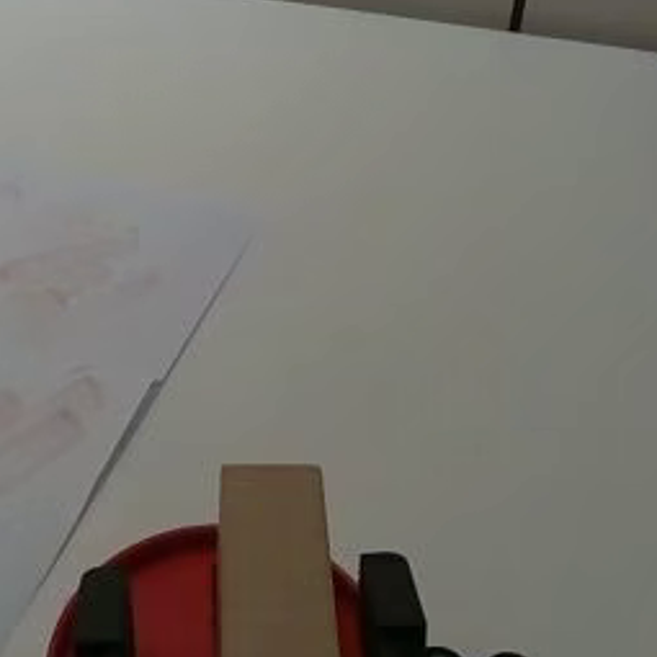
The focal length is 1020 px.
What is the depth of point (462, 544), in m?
0.226
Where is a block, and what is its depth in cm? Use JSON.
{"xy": [276, 596], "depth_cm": 16.2}
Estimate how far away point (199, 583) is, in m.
0.202
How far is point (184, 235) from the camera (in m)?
0.310
